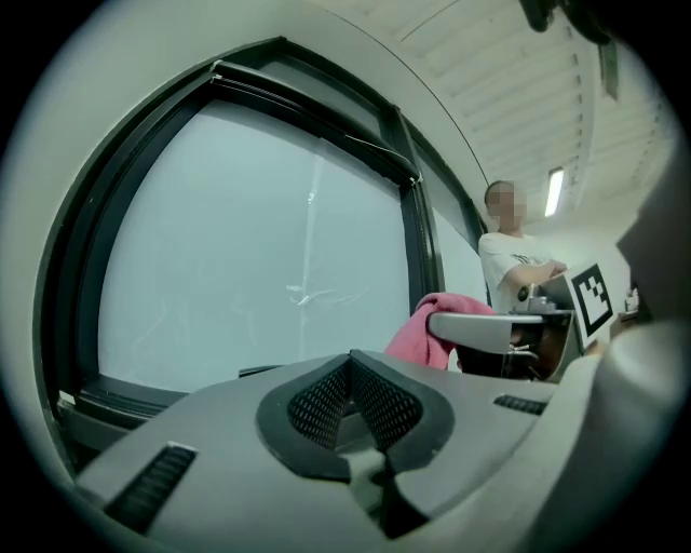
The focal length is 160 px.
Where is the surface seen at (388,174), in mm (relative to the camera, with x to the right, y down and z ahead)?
(173, -436, 630)

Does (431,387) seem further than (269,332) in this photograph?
No

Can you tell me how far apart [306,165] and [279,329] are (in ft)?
1.44

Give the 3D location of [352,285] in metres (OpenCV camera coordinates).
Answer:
(0.012, 0.029, 0.428)

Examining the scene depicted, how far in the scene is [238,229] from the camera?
0.28m

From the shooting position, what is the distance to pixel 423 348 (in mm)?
152

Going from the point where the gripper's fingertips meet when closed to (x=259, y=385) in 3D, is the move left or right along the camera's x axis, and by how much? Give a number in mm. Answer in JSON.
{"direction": "left", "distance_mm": 51}

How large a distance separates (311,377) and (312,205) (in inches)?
16.03

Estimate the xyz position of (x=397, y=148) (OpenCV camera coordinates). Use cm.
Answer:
(29.7, -75.6, 80.7)

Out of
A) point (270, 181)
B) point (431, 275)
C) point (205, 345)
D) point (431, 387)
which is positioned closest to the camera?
point (431, 387)

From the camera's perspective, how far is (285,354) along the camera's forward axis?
0.29 meters

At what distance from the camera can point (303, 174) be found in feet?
1.32

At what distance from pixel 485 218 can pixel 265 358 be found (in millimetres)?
3557

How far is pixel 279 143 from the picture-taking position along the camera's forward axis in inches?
14.52

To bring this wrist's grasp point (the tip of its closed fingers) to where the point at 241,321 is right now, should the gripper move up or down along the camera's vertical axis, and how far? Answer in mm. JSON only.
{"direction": "down", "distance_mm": 31}

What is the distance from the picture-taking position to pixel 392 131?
870 mm

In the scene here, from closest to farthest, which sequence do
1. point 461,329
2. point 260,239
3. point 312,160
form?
point 461,329 < point 260,239 < point 312,160

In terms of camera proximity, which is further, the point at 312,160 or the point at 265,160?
the point at 312,160

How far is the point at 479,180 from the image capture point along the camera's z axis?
160.8cm

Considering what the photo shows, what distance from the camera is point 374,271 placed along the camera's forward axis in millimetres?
487

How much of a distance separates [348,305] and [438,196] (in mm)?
1387

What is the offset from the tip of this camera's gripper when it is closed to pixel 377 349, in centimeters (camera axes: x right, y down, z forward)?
(7.5, 15.8, 32.3)

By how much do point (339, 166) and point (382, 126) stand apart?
2.888ft

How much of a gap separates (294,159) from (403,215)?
1.571ft

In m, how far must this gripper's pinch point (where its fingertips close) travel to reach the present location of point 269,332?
0.24

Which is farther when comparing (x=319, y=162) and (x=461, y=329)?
(x=319, y=162)

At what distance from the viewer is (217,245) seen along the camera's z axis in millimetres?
253
